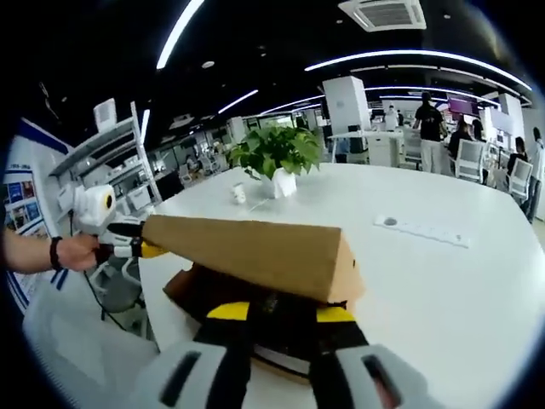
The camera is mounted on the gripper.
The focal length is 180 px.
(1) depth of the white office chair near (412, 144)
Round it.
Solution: The camera is 211 centimeters from the white office chair near (412, 144).
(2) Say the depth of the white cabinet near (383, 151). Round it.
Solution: That's 252 centimeters.
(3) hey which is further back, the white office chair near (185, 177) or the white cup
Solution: The white office chair is more distant.
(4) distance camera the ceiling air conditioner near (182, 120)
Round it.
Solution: It's 460 centimeters away.
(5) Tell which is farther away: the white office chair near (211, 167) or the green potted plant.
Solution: The white office chair is further.
